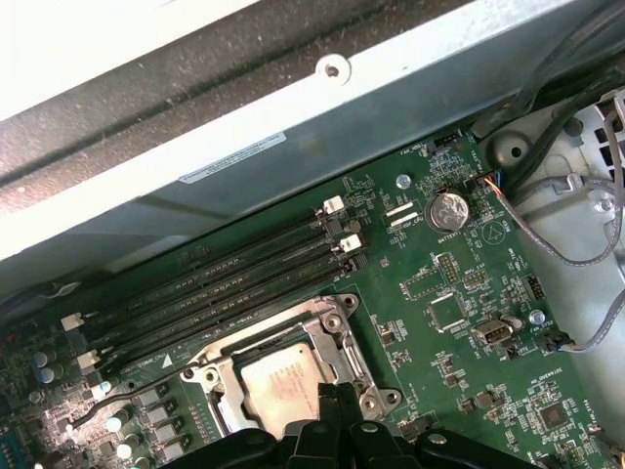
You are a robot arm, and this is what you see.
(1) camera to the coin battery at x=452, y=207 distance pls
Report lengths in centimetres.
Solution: 19.8
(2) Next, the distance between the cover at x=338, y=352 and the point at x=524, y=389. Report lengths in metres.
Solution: 0.103
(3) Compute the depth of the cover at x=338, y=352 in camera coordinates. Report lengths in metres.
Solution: 0.198
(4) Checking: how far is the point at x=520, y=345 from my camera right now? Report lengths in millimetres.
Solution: 204
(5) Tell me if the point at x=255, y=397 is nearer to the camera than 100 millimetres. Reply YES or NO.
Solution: NO
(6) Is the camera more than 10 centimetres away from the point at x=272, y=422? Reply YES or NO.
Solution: YES
